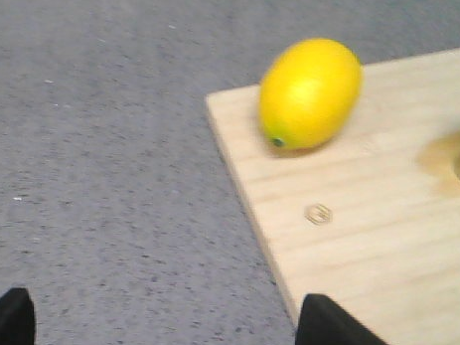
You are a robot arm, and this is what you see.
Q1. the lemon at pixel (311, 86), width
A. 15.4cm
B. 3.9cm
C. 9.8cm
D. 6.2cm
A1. D. 6.2cm

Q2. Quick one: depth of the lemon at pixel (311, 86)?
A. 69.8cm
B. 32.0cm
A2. B. 32.0cm

